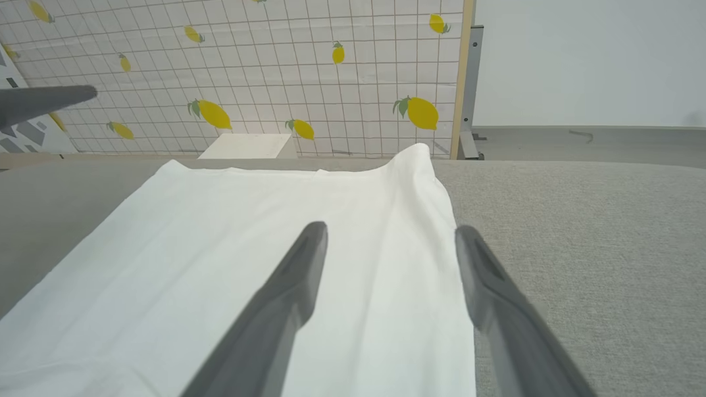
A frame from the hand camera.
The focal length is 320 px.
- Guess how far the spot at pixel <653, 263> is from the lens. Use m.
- In this image, the depth of the spot at pixel <653, 263> is roughly 0.234 m.
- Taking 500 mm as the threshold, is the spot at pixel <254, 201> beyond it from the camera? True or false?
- False.
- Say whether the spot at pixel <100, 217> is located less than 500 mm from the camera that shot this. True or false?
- True.
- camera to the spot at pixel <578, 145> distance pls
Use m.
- From the lens, the spot at pixel <578, 145> is about 1.003 m away.
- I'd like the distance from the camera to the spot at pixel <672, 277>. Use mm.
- In camera coordinates, the spot at pixel <672, 277> has a depth of 223 mm.
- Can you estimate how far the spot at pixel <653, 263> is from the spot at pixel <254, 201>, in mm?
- From the spot at pixel <254, 201> to the spot at pixel <653, 263> it is 360 mm.
